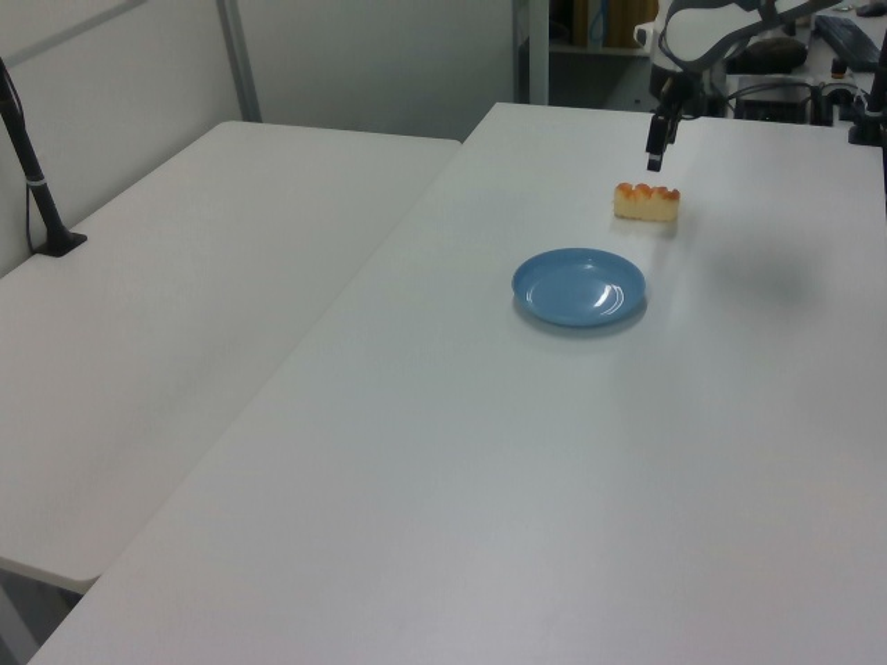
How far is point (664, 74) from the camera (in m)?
1.273
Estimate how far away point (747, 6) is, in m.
1.036
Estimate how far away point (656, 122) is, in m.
1.293
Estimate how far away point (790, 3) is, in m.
1.003
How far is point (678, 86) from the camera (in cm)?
127.6
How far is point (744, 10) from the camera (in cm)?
104.1
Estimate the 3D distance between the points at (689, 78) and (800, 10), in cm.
27.4
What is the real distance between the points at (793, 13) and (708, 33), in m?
0.107
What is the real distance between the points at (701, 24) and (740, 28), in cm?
5.0
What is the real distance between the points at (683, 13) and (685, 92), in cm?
20.3
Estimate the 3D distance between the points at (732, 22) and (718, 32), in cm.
2.1
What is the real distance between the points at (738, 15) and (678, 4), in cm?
8.9
